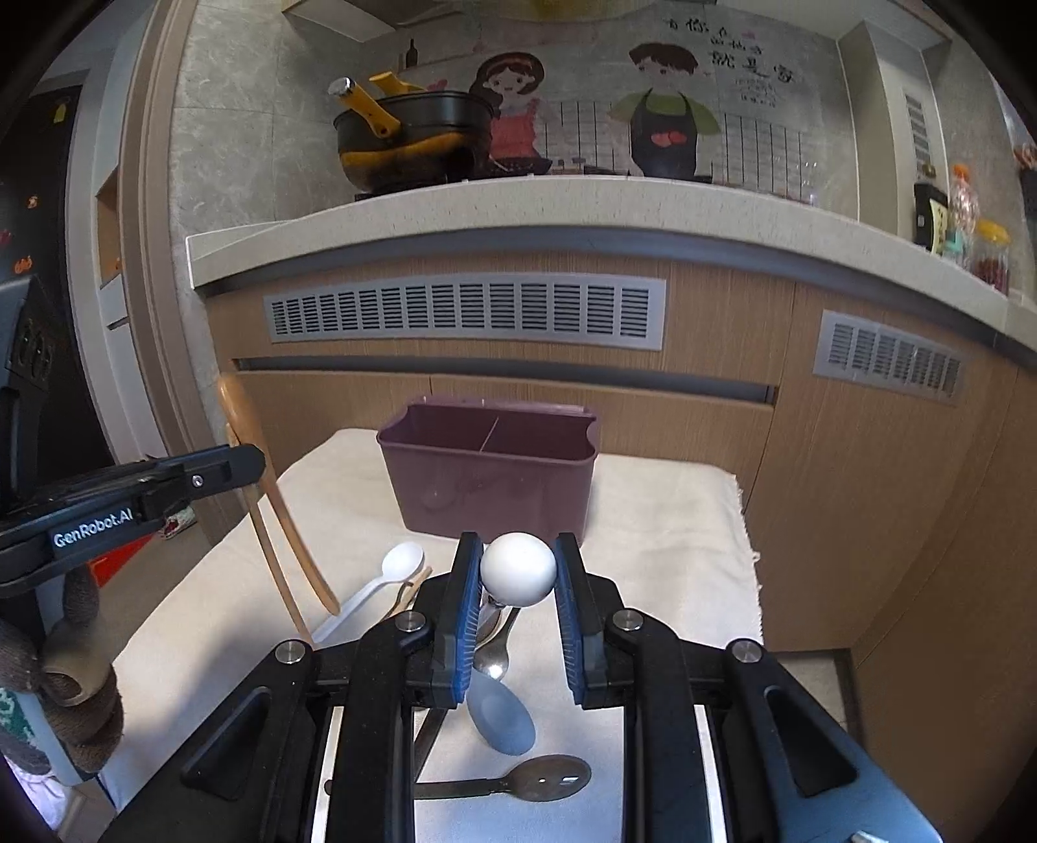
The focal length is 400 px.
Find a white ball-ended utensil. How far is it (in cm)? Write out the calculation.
Position in the image: (516, 569)
Edges: (515, 607), (521, 532)
Apparent size = √((521 - 515)² + (607 - 532)²) = 75 px
True size ≈ 2.1 cm
Distance = focal length · true size / apparent size = 400 · 2.1 / 75 = 11.2 cm
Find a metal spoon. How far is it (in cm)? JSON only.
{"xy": [494, 659], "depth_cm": 25.9}
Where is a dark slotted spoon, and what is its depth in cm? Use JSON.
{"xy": [546, 775], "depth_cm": 17.9}
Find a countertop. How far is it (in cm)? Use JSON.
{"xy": [520, 207], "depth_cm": 36.6}
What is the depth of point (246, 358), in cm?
62.3
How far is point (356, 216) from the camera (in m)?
0.409
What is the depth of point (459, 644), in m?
0.071
